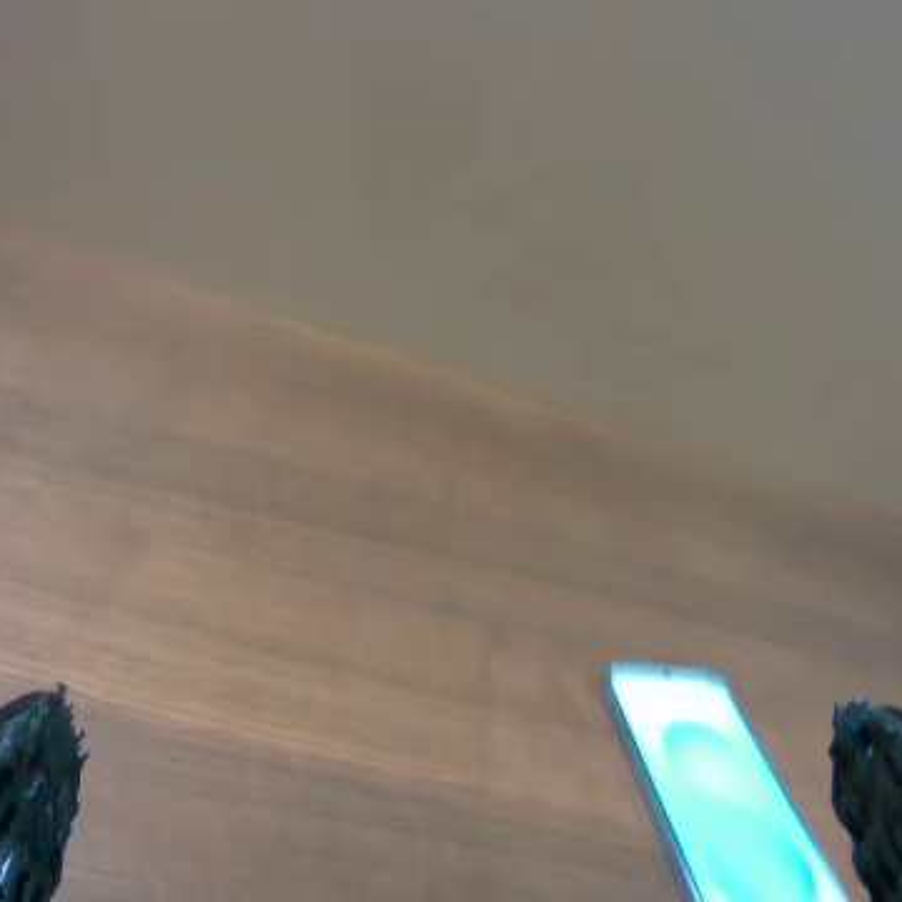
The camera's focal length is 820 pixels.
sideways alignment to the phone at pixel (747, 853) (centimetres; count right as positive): +10.9
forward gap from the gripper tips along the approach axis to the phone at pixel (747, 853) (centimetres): 14.7
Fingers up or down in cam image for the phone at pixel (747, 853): down
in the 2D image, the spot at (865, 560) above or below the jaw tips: above
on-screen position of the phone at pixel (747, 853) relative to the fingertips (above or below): below
